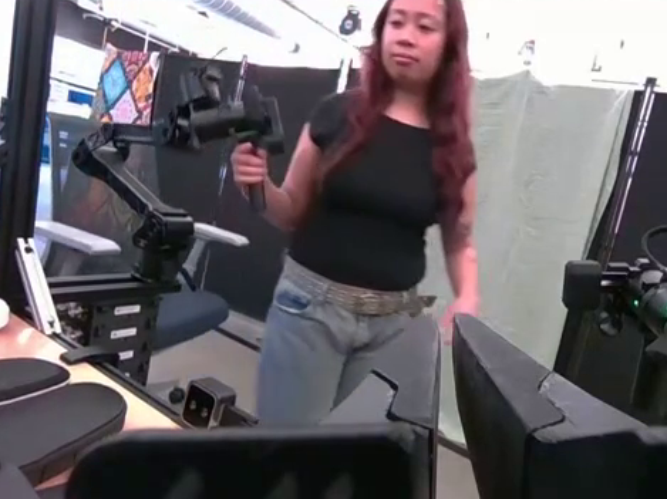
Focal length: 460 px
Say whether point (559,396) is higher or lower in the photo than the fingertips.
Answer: lower
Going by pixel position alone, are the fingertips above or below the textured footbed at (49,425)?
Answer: above
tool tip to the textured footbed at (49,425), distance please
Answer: 43.7 cm
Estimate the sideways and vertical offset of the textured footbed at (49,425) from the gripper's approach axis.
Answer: 31.1 cm to the left / 21.9 cm down
